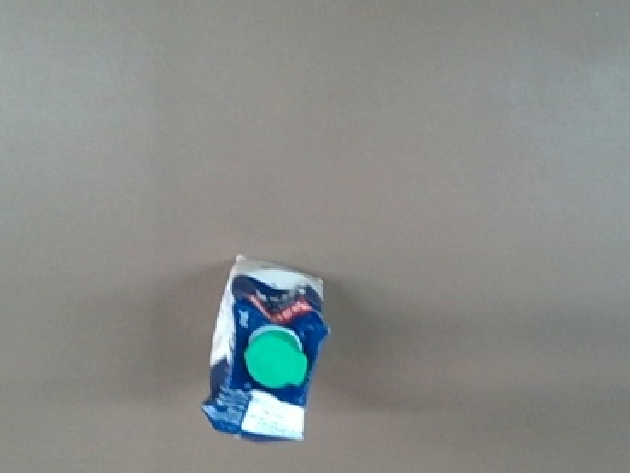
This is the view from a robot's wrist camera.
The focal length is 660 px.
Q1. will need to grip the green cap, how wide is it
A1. Approximately 3.3 centimeters.

